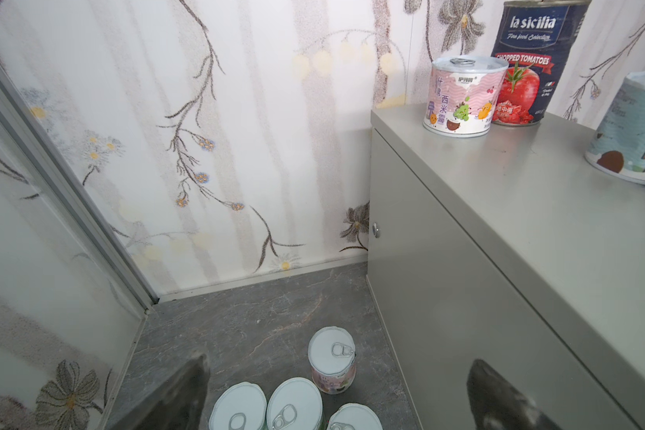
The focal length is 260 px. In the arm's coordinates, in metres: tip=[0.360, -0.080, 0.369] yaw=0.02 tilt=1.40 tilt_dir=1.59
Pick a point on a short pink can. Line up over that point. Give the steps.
Short pink can: at (332, 354)
Going straight down, the gripper lands at: (336, 393)
Gap right in the picture ≈ -0.014 m
Gap up in the picture ≈ 0.165 m
Picture right, in the arm's axes = (cos(yaw), sin(yaw)) = (cos(0.02), sin(0.02)) = (1.000, 0.020)
Picture up, in the arm's axes = (-sin(yaw), cos(yaw)) = (-0.020, 1.000)
Move = gap right × picture right + gap up × picture up = -0.014 × (1.000, 0.020) + 0.165 × (-0.020, 1.000) = (-0.017, 0.165) m
New position = tip + move = (0.360, -0.080) + (-0.017, 0.165) = (0.343, 0.085) m
Length of the move = √((-0.017)² + 0.165²) = 0.166 m
Lined up already (within 0.02 m)? 0.166 ≥ 0.02, so no
